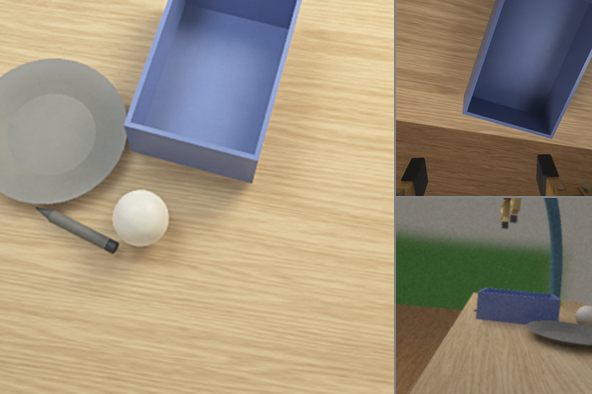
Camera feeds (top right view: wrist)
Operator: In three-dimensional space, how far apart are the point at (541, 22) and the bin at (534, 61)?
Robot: 70 mm.
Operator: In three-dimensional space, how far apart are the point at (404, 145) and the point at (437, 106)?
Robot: 1070 mm.
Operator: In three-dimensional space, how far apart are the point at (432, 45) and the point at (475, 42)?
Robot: 75 mm.
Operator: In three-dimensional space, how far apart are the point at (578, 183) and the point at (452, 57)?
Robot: 1480 mm.
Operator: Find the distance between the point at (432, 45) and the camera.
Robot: 448 mm.
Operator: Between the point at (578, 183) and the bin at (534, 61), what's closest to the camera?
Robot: The bin at (534, 61).
